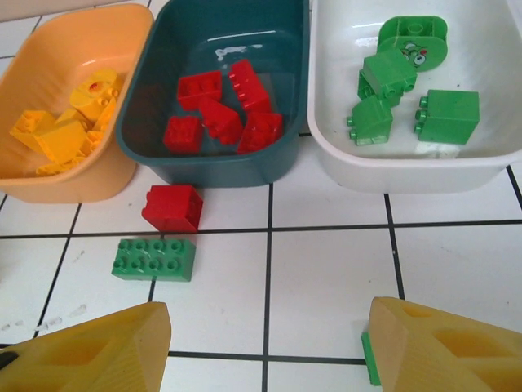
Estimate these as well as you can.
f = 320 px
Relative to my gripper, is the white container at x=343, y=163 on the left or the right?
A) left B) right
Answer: B
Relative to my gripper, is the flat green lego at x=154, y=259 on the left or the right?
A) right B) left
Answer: B
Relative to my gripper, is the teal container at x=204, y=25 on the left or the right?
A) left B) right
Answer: A
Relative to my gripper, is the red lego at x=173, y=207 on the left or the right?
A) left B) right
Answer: A
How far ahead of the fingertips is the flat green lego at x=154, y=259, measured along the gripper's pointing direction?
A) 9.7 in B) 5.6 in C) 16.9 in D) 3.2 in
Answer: B
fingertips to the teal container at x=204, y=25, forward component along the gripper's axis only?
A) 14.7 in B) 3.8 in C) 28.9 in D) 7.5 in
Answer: A
